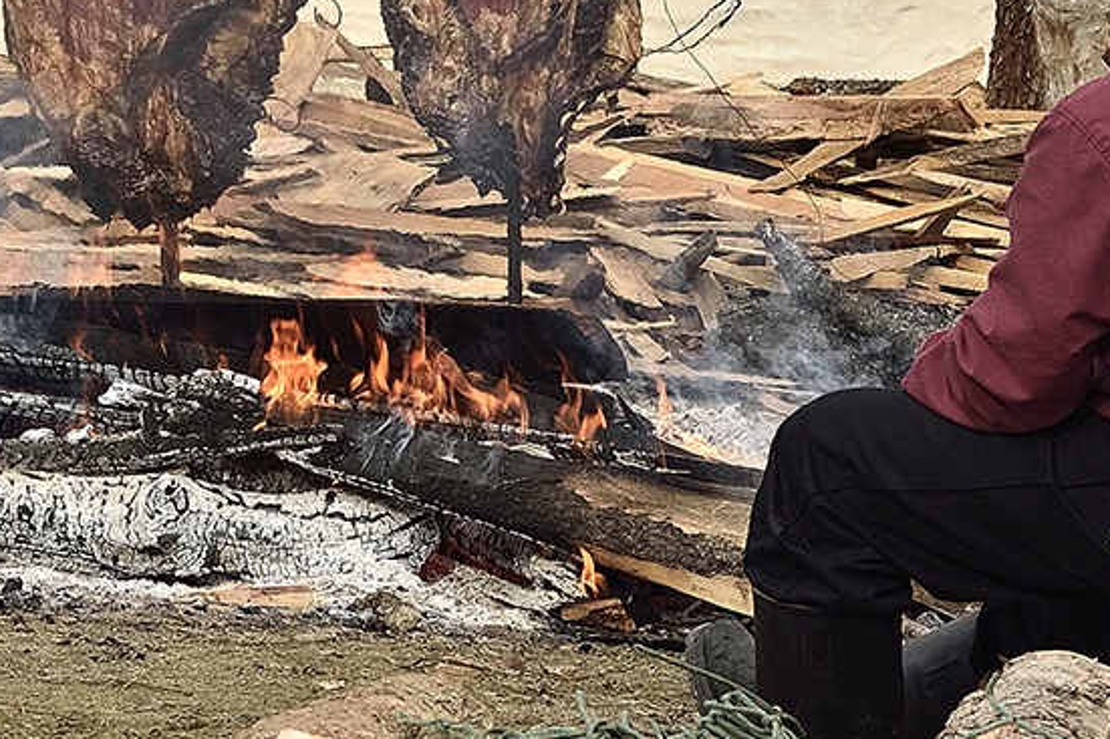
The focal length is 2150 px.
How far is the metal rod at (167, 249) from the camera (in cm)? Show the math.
Opposite edges: (167, 219), (171, 287)
Physical size ≈ 20.9 cm
Apparent size = √((171 − 167)² + (287 − 219)²) = 68 px
Distance from the camera = focal length × physical size / apparent size = 2150 × 20.9 / 68 = 660.8 cm
